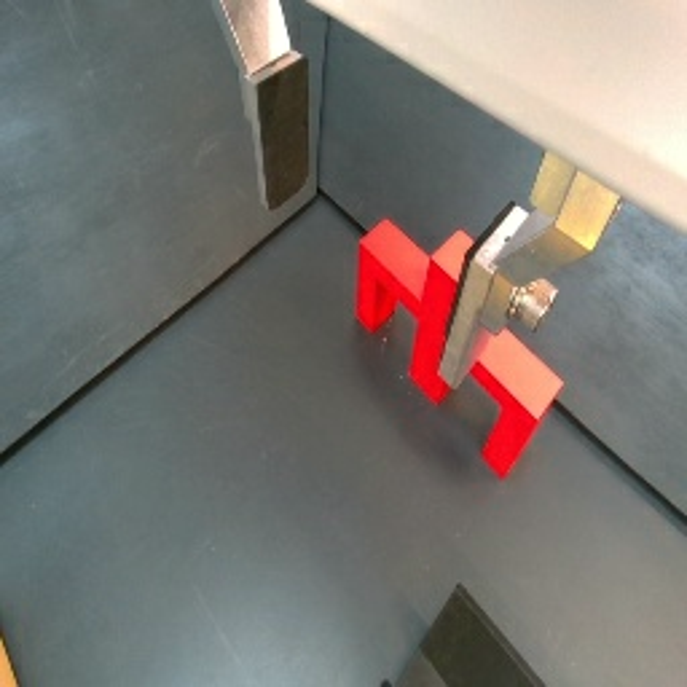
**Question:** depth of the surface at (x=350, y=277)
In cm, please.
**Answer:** 39.6 centimeters.

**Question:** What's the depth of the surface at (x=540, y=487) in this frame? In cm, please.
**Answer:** 30.3 centimeters.

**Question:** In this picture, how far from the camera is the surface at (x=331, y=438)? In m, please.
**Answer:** 0.321 meters.

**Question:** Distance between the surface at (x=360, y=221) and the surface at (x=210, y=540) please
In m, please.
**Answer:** 0.258 meters.

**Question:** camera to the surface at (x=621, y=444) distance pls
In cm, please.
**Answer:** 30.3 centimeters.

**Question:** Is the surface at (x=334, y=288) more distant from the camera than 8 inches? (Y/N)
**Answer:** Y.

